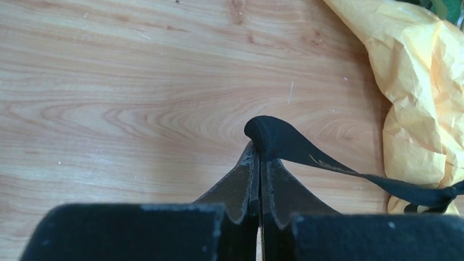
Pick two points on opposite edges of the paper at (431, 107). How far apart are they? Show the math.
True size ≈ 19.2 cm
Edge pixels: (392, 0), (459, 181)
Apparent size = √((459 - 392)² + (181 - 0)²) = 193 px
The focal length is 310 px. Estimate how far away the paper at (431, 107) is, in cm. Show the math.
Depth = focal length × true size / apparent size = 310 × 19.2 / 193 = 30.8 cm
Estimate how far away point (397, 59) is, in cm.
27.8
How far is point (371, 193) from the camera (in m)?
0.34
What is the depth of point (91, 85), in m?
0.24
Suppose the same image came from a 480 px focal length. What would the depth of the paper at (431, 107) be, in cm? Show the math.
Depth = focal length × true size / apparent size = 480 × 19.2 / 193 = 47.8 cm
